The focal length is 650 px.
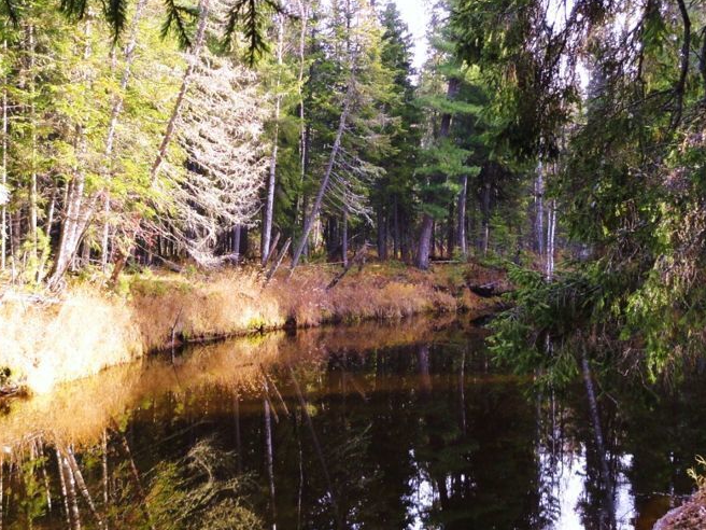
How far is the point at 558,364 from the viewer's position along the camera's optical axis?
4.33 meters

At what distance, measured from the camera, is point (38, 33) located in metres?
13.5

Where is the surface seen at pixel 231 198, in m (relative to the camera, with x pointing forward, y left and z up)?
(20.54, 3.93, 2.15)

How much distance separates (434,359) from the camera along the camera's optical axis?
17.1 meters

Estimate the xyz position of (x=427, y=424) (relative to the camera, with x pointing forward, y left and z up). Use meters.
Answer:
(11.46, -1.19, -2.64)

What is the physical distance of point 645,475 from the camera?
9345mm

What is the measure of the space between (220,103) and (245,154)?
9.18ft

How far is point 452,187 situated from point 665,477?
18479 millimetres

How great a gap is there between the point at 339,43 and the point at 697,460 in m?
17.9

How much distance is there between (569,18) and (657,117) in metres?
0.84

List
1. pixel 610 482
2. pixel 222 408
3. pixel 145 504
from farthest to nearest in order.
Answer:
pixel 222 408 > pixel 610 482 > pixel 145 504

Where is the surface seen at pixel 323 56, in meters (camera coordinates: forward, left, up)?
(26.68, 1.31, 8.75)

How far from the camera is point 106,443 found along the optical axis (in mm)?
9545

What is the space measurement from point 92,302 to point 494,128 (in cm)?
1236

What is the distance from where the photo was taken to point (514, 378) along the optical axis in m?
14.7

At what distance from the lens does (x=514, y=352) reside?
4443 millimetres

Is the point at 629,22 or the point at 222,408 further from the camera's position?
the point at 222,408

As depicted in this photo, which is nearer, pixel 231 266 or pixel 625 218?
pixel 625 218

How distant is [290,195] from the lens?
2674 centimetres

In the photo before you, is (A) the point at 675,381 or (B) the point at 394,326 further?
(B) the point at 394,326

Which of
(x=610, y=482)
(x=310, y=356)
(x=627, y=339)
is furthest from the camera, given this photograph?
(x=310, y=356)

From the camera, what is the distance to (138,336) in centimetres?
1561

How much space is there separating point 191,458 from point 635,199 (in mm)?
7282
